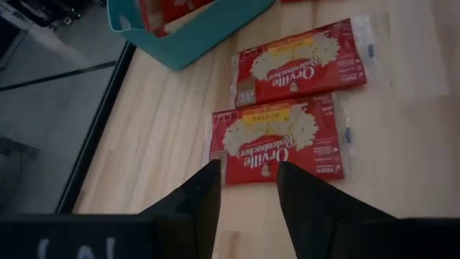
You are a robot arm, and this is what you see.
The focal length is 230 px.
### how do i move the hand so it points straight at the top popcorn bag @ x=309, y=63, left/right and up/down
right: 8.6 cm and up: 3.6 cm

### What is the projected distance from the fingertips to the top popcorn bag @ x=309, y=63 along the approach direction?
20.4 cm

